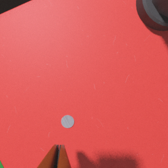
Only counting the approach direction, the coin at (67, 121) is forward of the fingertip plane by 8.0 cm.
